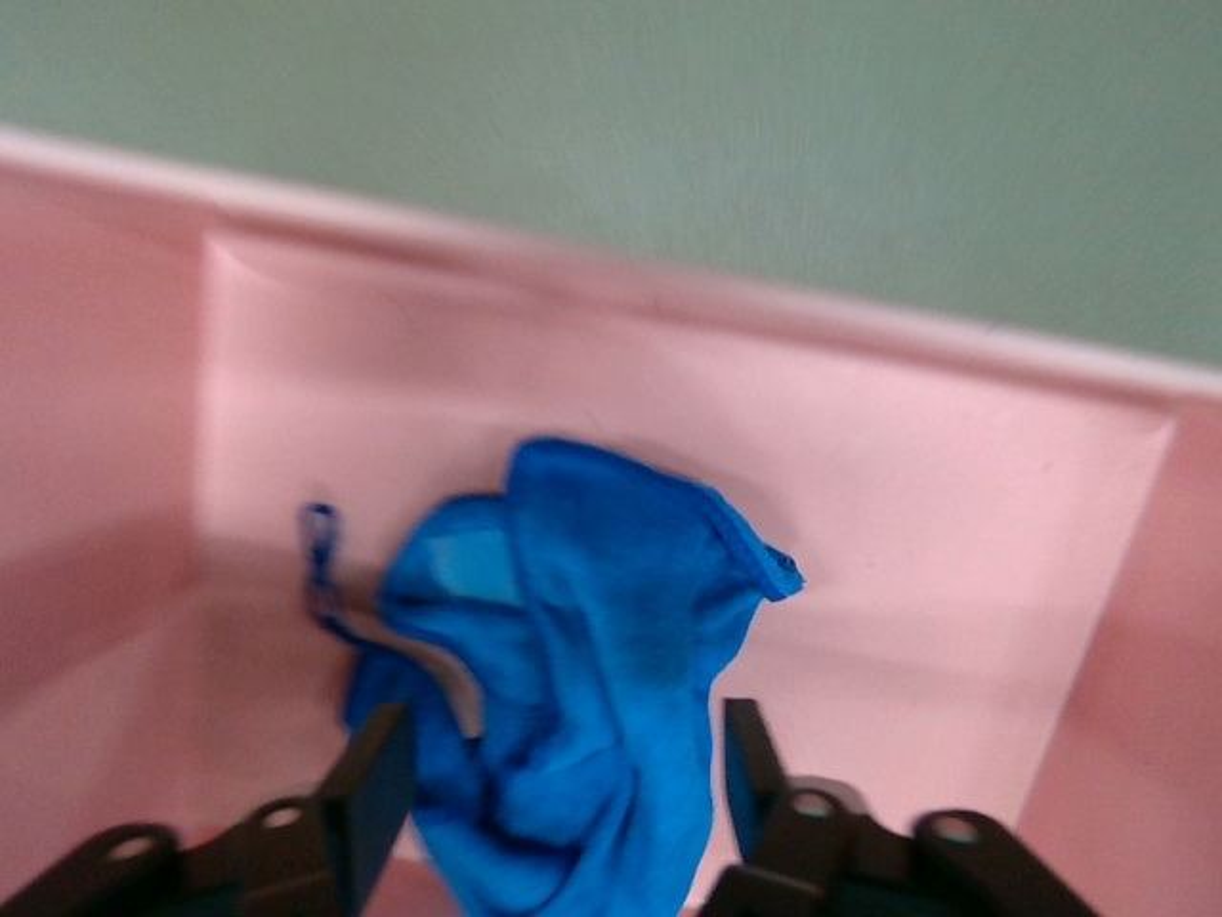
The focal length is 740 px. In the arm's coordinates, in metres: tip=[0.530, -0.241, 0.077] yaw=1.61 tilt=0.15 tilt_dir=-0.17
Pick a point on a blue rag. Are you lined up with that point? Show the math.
Blue rag: pixel (596, 593)
Going straight down, the gripper lands at: (580, 629)
Error right in the image ~ 0.005 m
Error up in the image ~ 0.011 m
Image right, in the arm's axes = (cos(yaw), sin(yaw)) = (cos(1.61), sin(1.61)) = (-0.039, 0.999)
Image up, in the arm's axes = (-sin(yaw), cos(yaw)) = (-0.999, -0.039)
Move = error right * image right + error up * image up = 0.005 * (-0.039, 0.999) + 0.011 * (-0.999, -0.039) = (-0.011, 0.005) m
Target = tip + move = (0.530, -0.241) + (-0.011, 0.005) = (0.519, -0.236) m
Length of the move = sqrt((-0.011)**2 + 0.005**2) = 0.012 m
Lined up (within 0.02 m)? 0.012 < 0.02, so yes
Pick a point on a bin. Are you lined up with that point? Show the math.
Bin: pixel (235, 348)
Going straight down, the gripper lands at: (580, 629)
Error right in the image ~ -0.107 m
Error up in the image ~ 0.076 m
Image right, in the arm's axes = (cos(yaw), sin(yaw)) = (cos(1.61), sin(1.61)) = (-0.039, 0.999)
Image up, in the arm's axes = (-sin(yaw), cos(yaw)) = (-0.999, -0.039)
Move = error right * image right + error up * image up = -0.107 * (-0.039, 0.999) + 0.076 * (-0.999, -0.039) = (-0.072, -0.110) m
Target = tip + move = (0.530, -0.241) + (-0.072, -0.110) = (0.458, -0.351) m
Length of the move = sqrt((-0.072)**2 + (-0.110)**2) = 0.131 m
Lined up (within 0.02 m)? 0.131 >= 0.02, so no
